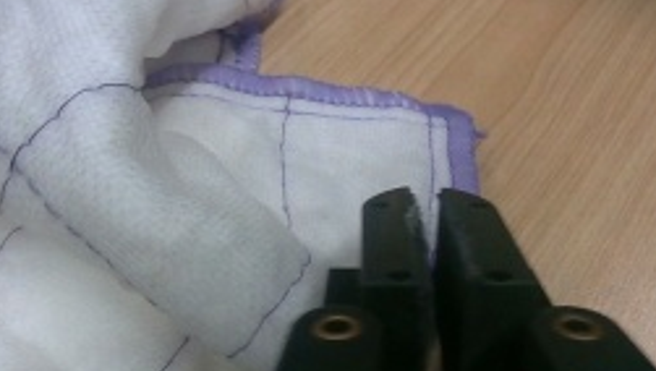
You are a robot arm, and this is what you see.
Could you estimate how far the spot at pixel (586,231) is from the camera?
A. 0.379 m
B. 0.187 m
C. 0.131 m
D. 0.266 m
C

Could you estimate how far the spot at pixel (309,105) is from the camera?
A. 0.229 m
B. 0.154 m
B

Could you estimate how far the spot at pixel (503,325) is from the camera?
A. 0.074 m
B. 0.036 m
A

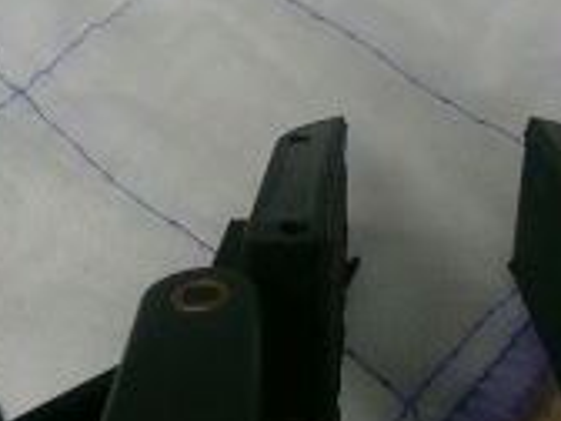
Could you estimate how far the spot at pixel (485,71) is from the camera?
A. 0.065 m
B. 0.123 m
B

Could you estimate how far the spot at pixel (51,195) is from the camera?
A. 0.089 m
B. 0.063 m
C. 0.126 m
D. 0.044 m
C

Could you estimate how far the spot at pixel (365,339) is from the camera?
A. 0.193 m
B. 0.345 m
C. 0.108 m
C

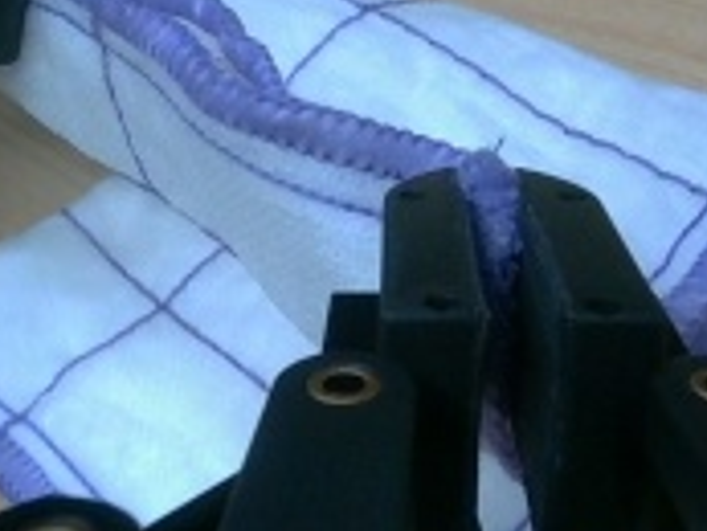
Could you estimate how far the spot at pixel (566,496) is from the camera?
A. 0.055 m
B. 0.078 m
B

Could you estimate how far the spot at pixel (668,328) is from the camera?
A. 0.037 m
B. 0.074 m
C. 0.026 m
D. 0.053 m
B

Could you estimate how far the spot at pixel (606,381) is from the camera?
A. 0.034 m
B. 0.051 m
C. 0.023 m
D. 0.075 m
D

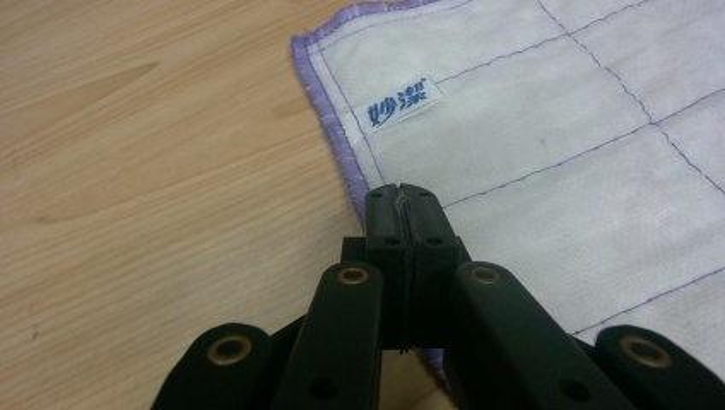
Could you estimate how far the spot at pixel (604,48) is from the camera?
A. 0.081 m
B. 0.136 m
B

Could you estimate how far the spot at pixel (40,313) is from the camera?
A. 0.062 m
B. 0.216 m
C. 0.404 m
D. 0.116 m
D

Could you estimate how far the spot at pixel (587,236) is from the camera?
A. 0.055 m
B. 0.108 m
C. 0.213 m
B

